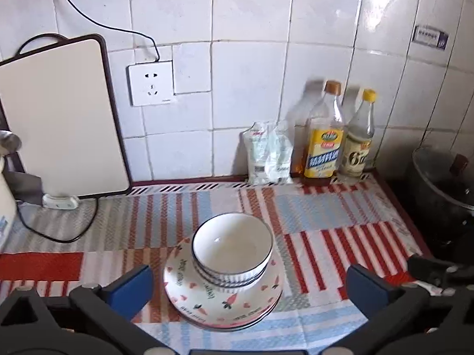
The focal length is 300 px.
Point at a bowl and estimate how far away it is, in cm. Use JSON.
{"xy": [230, 245], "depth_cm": 48.0}
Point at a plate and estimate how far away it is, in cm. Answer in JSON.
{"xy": [212, 305], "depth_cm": 47.4}
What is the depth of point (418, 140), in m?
0.781
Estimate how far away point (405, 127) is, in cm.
74.1
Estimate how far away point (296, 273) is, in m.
0.553
